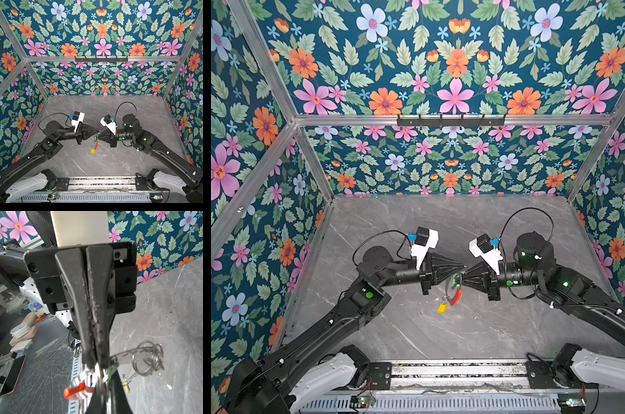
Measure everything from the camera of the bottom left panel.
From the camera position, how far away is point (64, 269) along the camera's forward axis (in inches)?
3.02

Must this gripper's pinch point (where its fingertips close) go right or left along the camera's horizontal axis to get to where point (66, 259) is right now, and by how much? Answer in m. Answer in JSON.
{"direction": "left", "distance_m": 0.030}

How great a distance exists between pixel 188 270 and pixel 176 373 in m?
0.499

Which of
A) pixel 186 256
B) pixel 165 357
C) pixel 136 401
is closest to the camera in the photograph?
pixel 136 401

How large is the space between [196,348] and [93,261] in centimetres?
41.3

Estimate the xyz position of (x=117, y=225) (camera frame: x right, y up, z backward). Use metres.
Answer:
(0.080, 0.397, -0.538)

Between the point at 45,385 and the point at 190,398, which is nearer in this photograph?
the point at 190,398

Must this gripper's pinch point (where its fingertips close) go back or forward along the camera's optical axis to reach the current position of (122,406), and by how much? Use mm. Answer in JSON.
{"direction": "back", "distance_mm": 35}

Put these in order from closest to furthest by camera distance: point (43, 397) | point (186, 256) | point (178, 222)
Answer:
1. point (43, 397)
2. point (178, 222)
3. point (186, 256)

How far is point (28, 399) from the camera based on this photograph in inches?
18.37

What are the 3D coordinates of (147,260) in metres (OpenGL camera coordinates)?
(0.278, 0.289, -0.651)

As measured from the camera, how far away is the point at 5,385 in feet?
1.824

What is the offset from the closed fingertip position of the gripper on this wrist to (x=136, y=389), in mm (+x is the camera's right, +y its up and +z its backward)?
(99, -165, -243)

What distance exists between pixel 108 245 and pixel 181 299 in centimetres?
50.2

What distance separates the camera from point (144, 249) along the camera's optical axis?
612 millimetres

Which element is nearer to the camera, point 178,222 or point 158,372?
point 158,372

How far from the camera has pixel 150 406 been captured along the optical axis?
0.988 feet

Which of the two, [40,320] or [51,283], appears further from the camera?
[40,320]

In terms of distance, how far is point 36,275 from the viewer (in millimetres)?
100

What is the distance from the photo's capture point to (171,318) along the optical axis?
432 millimetres

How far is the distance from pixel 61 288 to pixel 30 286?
32.6 centimetres

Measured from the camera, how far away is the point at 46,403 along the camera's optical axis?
1.397ft

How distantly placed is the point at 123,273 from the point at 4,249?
324 millimetres

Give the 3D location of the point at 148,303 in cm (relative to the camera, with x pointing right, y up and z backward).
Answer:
(22.6, 3.9, -52.7)

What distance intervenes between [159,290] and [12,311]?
1305 mm

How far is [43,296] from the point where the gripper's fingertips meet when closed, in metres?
0.090

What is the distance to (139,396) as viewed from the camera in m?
0.325
